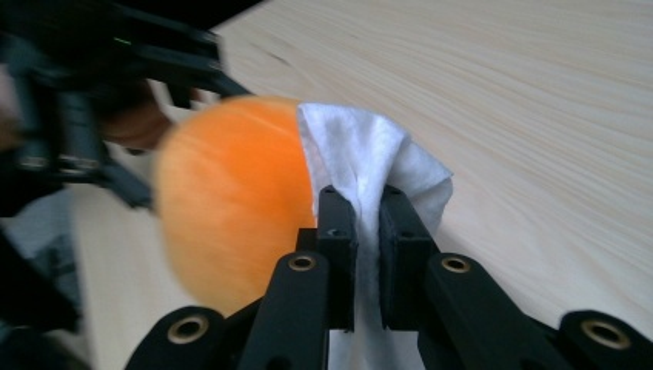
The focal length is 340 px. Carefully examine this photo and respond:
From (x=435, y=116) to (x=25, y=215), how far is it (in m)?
1.893

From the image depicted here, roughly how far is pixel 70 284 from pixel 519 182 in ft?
4.712

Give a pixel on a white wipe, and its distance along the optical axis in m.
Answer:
(370,158), 0.102 m

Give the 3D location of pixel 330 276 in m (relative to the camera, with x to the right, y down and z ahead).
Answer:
(0.001, 0.020, 0.072)

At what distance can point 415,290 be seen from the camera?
75 millimetres

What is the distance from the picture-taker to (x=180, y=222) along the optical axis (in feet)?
0.389

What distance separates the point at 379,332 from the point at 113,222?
27.7 centimetres

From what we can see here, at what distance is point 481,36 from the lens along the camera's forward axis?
0.327 metres

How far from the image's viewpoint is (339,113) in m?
0.109

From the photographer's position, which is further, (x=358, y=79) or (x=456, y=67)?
(x=358, y=79)

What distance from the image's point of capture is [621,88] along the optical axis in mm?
241

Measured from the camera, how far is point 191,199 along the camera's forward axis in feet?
0.373

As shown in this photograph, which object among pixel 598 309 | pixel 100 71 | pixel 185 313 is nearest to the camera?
pixel 185 313

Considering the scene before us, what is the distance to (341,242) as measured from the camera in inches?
2.88

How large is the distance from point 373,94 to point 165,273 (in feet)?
0.742

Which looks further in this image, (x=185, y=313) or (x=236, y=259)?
(x=236, y=259)

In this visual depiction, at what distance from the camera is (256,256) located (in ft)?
0.349

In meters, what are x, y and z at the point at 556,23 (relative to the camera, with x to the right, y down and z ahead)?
(0.215, -0.150, 0.310)
